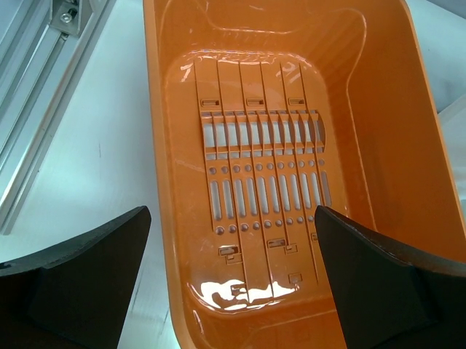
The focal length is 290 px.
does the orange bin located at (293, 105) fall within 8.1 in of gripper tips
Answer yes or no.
No.
